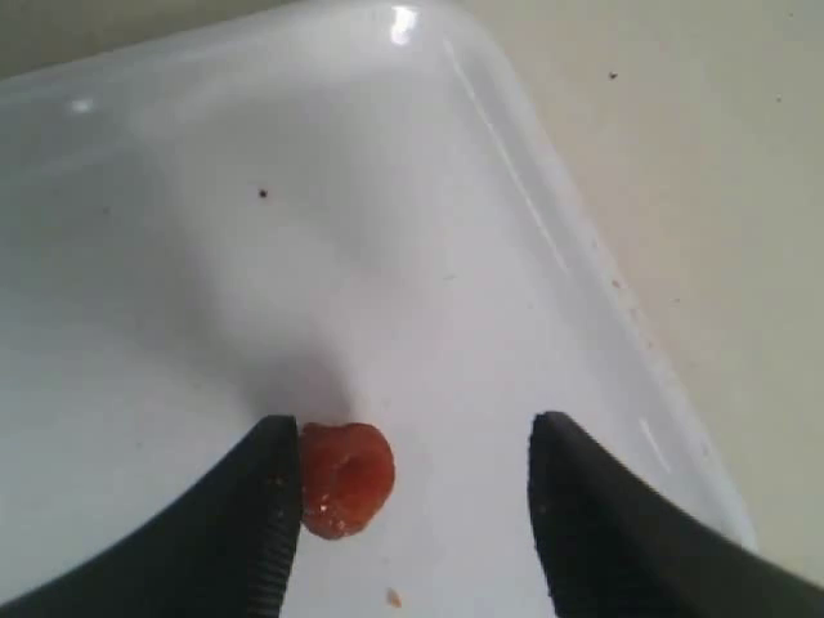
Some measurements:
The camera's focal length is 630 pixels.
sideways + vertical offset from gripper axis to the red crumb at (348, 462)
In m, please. left 0.015, down 0.010
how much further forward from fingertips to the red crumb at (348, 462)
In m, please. 0.013
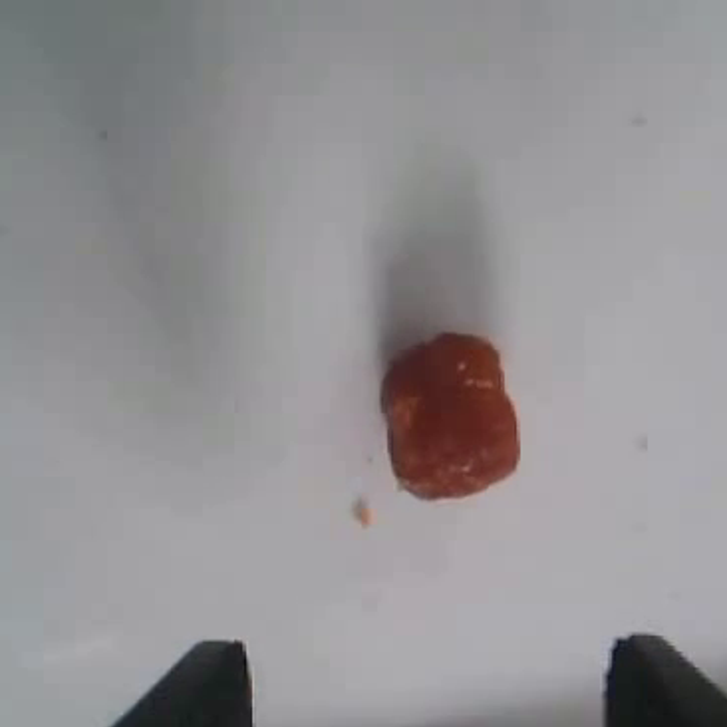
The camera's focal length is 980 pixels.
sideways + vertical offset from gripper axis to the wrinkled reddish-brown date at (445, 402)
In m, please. right 0.002, up 0.030
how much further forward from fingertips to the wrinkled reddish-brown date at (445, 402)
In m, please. 0.031
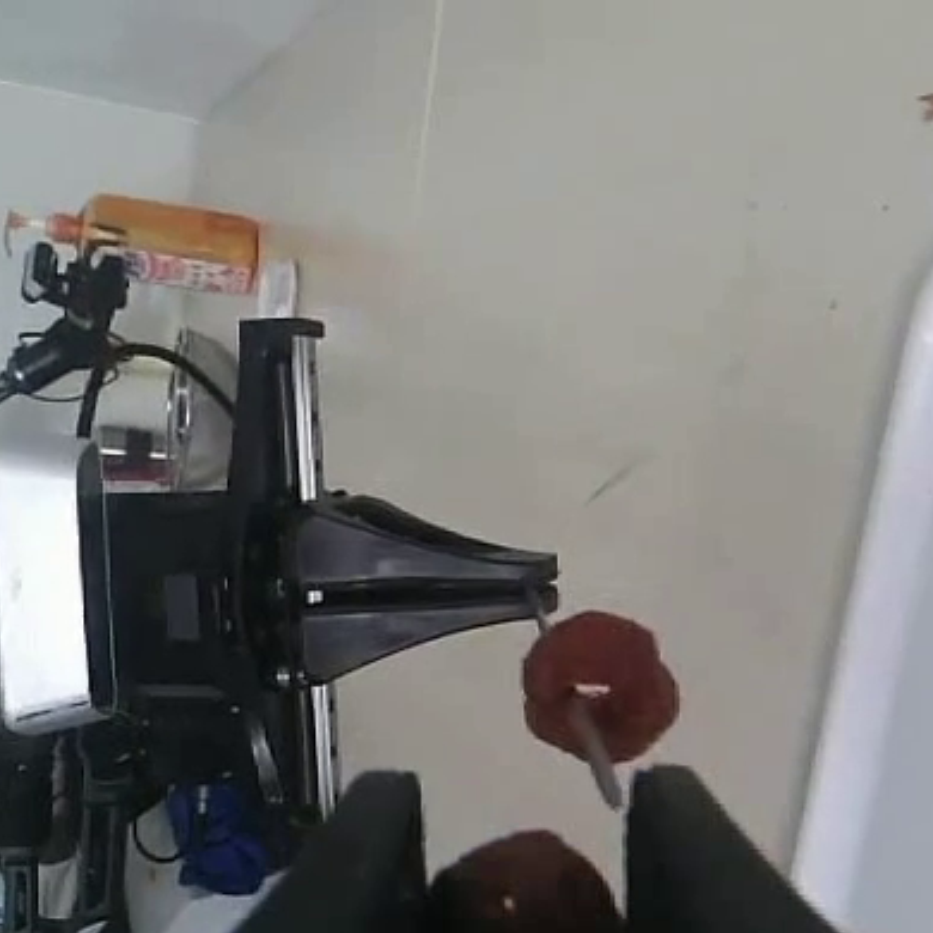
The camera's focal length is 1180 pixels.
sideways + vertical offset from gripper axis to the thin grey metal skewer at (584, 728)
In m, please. right 0.006, up 0.009
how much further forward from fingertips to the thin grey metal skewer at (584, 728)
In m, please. 0.011
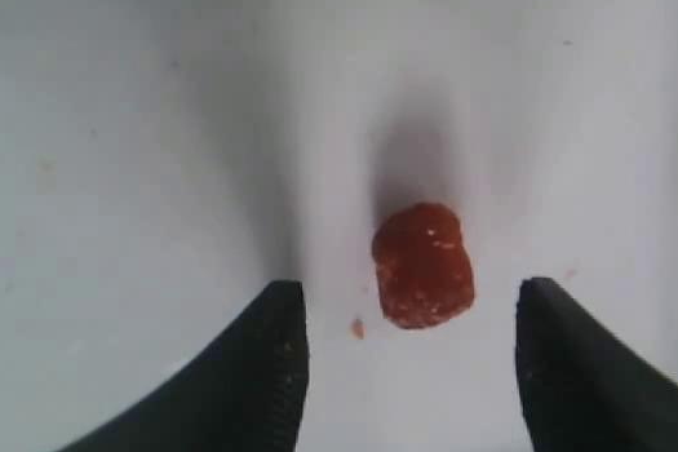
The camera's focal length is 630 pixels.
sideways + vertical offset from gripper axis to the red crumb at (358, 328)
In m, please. left 0.012, down 0.011
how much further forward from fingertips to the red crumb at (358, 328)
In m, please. 0.015
